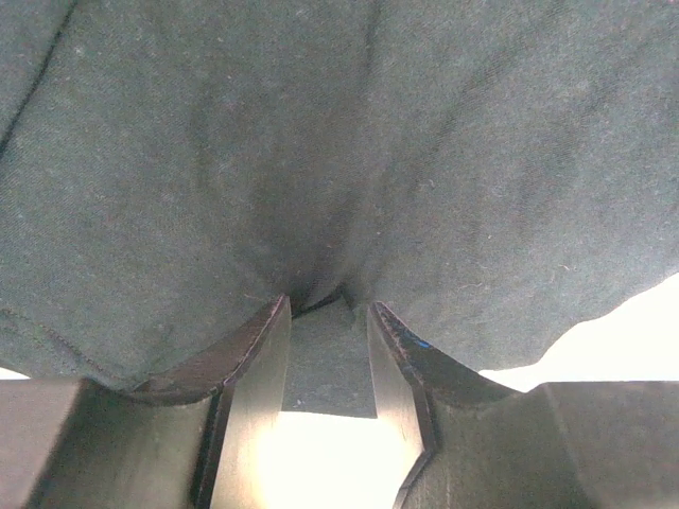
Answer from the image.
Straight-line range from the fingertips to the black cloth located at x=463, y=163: 6.7 cm.
